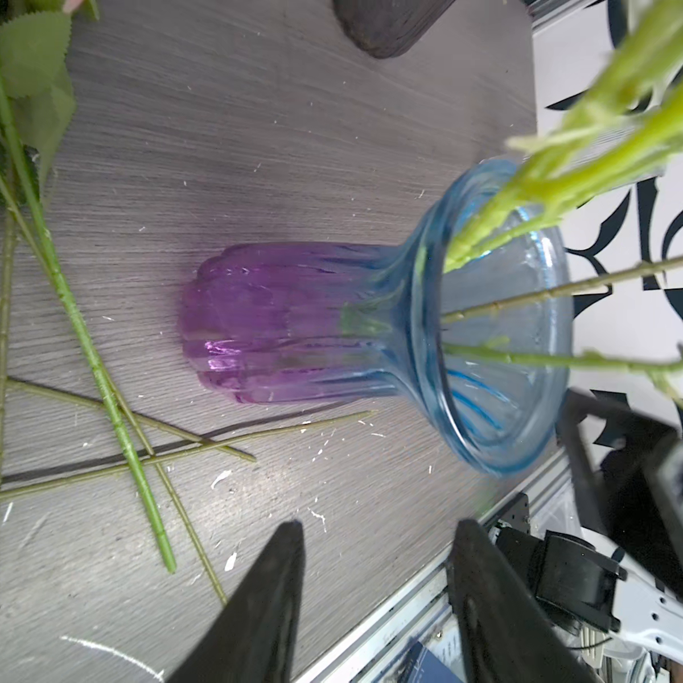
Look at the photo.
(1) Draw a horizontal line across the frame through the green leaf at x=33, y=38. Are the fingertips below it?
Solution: yes
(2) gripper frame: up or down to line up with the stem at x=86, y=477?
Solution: down
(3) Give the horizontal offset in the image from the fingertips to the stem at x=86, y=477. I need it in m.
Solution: left by 0.164 meters
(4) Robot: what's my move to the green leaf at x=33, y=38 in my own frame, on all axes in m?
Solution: left by 0.167 meters, then up by 0.122 meters, then forward by 0.168 meters
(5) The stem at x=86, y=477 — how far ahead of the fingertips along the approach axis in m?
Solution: 0.099 meters
